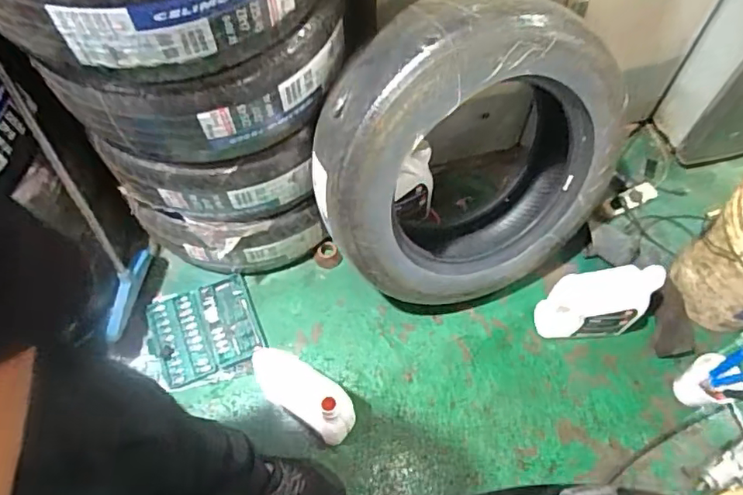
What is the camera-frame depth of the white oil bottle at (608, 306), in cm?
139.3
